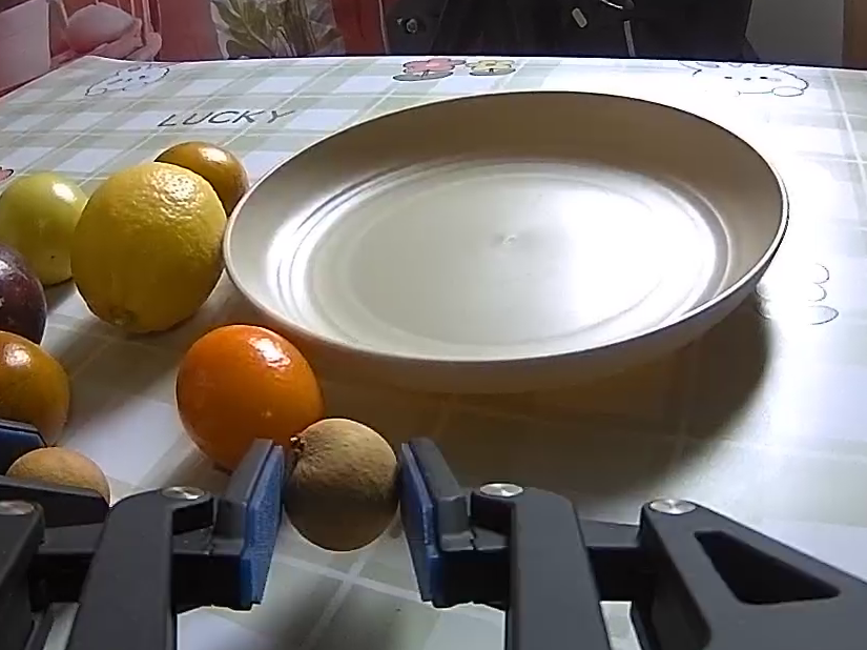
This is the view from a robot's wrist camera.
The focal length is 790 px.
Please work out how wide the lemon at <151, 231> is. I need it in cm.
Best guess: 5.2 cm.
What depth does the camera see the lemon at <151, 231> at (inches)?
Somewhere near 9.9 in.
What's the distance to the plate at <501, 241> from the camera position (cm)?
Looks like 28.1 cm.
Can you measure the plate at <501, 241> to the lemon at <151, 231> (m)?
Around 0.123 m, point to point.
